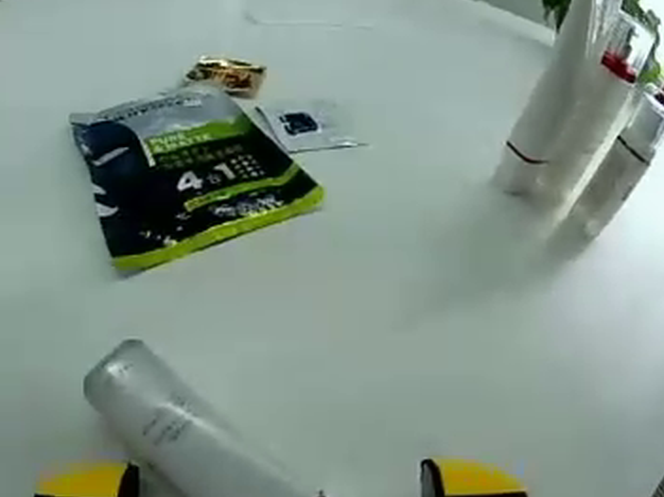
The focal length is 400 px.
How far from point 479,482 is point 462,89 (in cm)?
41.4

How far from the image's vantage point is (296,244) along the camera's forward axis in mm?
199

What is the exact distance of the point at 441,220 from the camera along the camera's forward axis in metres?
0.239

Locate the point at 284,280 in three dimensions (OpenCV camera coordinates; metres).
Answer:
(-0.022, 0.015, 0.182)

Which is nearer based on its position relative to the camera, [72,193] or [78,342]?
[78,342]

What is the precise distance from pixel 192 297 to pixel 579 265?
0.833 ft

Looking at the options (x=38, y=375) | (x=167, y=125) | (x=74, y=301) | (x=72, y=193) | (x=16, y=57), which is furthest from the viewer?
(x=16, y=57)

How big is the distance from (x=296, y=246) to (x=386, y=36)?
1.379 feet

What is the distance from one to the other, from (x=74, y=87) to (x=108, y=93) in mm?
41

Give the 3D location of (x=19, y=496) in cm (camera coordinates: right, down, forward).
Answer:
(-11.0, 8.8, 8.9)

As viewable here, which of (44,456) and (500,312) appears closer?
(44,456)

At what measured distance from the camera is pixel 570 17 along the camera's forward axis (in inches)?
7.15

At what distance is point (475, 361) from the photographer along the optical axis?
175mm

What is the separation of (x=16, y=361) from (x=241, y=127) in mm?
199

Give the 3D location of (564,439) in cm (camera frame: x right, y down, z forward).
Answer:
(11.9, 8.9, 15.6)

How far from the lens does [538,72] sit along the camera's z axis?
607 millimetres

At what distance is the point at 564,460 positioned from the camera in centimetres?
14.9

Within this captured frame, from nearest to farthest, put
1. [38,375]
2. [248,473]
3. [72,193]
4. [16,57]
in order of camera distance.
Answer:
[248,473] < [38,375] < [72,193] < [16,57]

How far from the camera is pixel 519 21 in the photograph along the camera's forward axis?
3.689ft

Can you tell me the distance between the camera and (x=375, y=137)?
287 millimetres

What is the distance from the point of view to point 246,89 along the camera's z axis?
0.985ft

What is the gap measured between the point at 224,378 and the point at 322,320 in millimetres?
50
